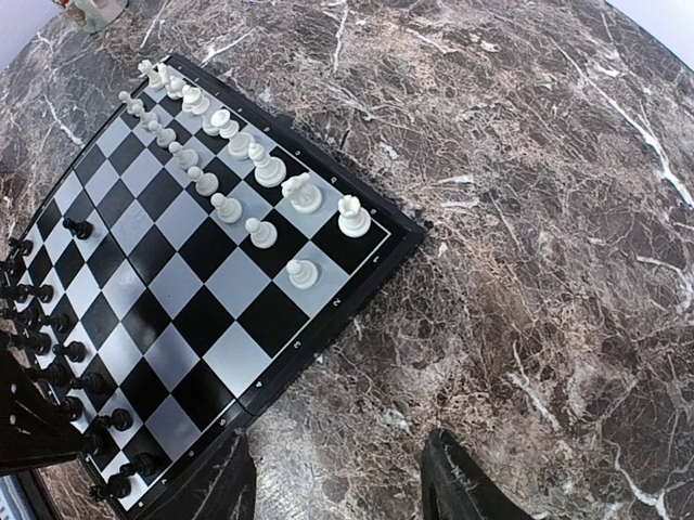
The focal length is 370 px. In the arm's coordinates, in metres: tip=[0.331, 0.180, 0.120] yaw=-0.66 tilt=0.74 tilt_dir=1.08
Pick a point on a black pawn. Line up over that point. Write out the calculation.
Black pawn: pixel (80, 230)
Going straight down, the gripper lands at: (369, 405)
Gap right in the picture ≈ -0.216 m
Gap up in the picture ≈ 0.115 m
Picture right, in the arm's axes = (cos(yaw), sin(yaw)) = (cos(-0.66), sin(-0.66)) = (0.790, -0.613)
Picture up, in the arm's axes = (-sin(yaw), cos(yaw)) = (0.613, 0.790)
Move = gap right * picture right + gap up * picture up = -0.216 * (0.790, -0.613) + 0.115 * (0.613, 0.790) = (-0.100, 0.223) m
Target = tip + move = (0.331, 0.180) + (-0.100, 0.223) = (0.231, 0.403) m
Distance to move = sqrt((-0.100)^2 + 0.223^2) = 0.244 m
Lined up to begin with (within 0.02 m)? 0.244 >= 0.02, so no
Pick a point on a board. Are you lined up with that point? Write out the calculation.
Board: pixel (191, 320)
Going straight down, the gripper lands at: (369, 405)
Gap right in the picture ≈ -0.106 m
Gap up in the picture ≈ 0.048 m
Picture right, in the arm's axes = (cos(yaw), sin(yaw)) = (cos(-0.66), sin(-0.66)) = (0.790, -0.613)
Picture up, in the arm's axes = (-sin(yaw), cos(yaw)) = (0.613, 0.790)
Move = gap right * picture right + gap up * picture up = -0.106 * (0.790, -0.613) + 0.048 * (0.613, 0.790) = (-0.054, 0.103) m
Target = tip + move = (0.331, 0.180) + (-0.054, 0.103) = (0.277, 0.283) m
Distance to move = sqrt((-0.054)^2 + 0.103^2) = 0.116 m
Lined up (within 0.02 m)? 0.116 >= 0.02, so no
